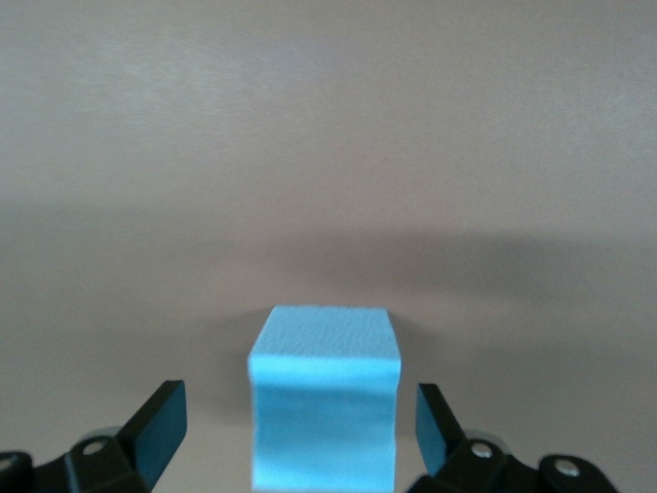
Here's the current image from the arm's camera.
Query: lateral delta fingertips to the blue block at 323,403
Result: 0.8 cm right.
